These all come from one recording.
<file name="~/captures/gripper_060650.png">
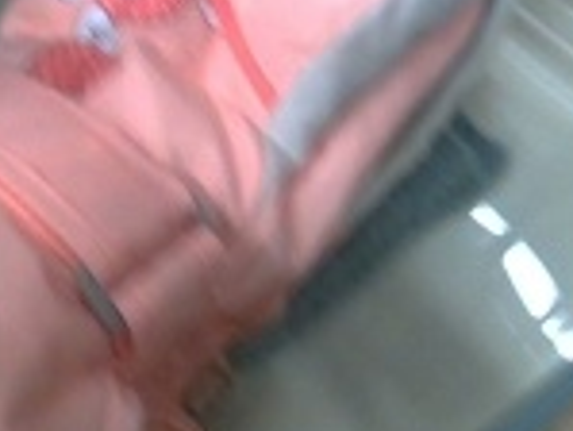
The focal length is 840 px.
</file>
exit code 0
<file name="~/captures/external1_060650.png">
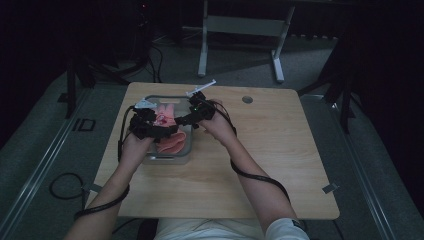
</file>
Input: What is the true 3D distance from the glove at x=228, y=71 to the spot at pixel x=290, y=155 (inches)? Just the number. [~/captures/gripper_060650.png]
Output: 0.8
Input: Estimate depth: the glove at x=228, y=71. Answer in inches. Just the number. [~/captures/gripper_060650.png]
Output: 6.1
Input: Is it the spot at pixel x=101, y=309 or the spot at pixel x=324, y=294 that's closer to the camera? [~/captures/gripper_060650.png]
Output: spot at pixel x=101, y=309
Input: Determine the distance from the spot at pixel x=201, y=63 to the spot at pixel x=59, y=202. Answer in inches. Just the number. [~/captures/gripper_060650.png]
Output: 1.7
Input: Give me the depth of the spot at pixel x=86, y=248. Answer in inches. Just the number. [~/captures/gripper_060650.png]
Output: 4.9
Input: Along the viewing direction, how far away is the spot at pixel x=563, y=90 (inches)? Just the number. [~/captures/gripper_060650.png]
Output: 10.4
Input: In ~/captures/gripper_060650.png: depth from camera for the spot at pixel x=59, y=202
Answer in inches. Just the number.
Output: 4.9
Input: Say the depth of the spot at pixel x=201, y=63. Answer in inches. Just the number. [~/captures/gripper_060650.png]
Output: 6.0
